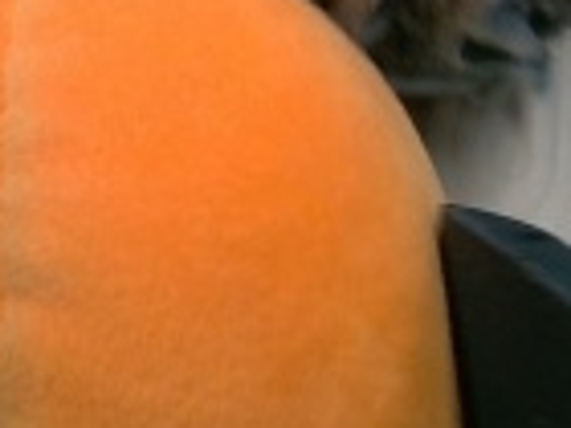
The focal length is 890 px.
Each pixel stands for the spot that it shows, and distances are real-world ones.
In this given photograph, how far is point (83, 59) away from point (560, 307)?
0.048m

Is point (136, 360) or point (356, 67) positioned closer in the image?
point (136, 360)

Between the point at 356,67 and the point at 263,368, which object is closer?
the point at 263,368

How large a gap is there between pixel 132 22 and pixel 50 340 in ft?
0.112

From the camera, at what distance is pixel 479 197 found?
0.233 metres

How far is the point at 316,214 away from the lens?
88 mm

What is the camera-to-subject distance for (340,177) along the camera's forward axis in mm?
92

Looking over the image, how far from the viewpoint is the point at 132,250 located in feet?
0.262

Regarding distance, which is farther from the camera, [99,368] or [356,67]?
[356,67]

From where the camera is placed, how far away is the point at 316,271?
0.087 metres

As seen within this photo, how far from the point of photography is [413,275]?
94 millimetres

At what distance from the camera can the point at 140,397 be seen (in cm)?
7.7

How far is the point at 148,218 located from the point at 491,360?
35 millimetres

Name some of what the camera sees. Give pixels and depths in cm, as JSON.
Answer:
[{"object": "plush", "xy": [173, 226], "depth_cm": 8.2}]

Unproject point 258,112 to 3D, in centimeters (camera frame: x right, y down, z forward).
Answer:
(-0.3, -1.0, 8.9)

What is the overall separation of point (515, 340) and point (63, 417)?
0.135 feet

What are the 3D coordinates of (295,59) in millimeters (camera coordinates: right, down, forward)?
(1, -16, 95)

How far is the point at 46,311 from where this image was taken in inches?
3.02
